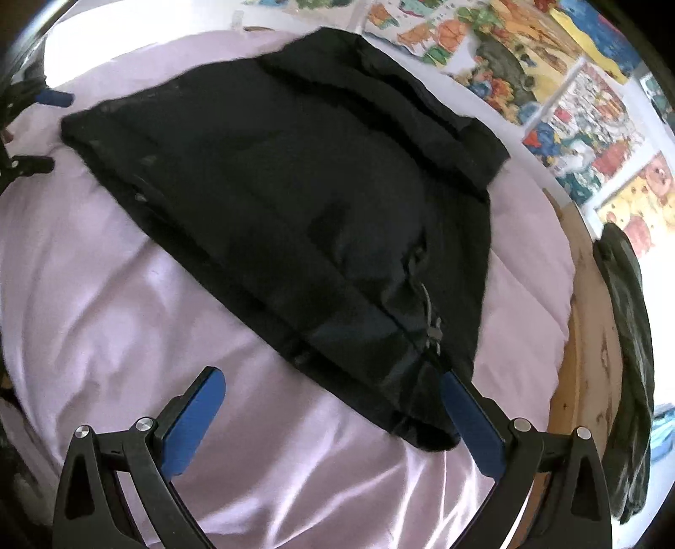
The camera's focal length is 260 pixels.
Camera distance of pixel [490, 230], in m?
0.289 m

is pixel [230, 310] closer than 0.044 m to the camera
no

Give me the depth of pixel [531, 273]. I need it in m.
0.257 m

